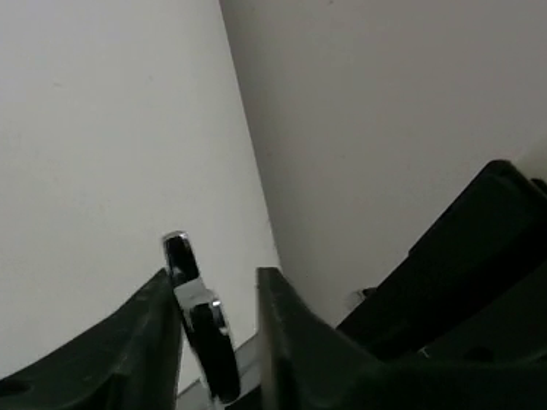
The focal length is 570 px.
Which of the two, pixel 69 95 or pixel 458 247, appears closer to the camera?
pixel 458 247

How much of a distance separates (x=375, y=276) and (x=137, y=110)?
451 millimetres

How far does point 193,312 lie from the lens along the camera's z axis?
0.411 feet

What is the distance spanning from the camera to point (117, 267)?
445mm

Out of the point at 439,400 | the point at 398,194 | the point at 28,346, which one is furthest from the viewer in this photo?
the point at 398,194

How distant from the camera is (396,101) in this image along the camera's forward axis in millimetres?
808

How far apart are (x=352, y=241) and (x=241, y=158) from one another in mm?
211

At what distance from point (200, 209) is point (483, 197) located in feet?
1.467

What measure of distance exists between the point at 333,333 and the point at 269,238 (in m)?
0.696

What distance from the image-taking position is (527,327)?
176 mm

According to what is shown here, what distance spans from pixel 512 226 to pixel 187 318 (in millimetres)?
111

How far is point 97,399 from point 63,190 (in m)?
0.364

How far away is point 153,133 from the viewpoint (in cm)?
55.4

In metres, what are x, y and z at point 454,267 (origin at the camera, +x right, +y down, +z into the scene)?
(0.058, 0.020, 0.187)

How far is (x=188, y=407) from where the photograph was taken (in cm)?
50.1

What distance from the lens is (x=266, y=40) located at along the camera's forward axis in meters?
0.865

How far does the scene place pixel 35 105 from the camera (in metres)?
0.398

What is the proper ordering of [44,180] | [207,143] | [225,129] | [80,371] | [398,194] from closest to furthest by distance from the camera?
[80,371] < [44,180] < [207,143] < [225,129] < [398,194]

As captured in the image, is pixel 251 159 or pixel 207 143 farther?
pixel 251 159

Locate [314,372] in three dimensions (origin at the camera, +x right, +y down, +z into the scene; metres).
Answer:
(0.006, 0.023, 0.079)

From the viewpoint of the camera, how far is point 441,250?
193 millimetres

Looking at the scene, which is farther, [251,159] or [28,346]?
[251,159]

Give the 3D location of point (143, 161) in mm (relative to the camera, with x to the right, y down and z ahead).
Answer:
(-121, -40, 523)
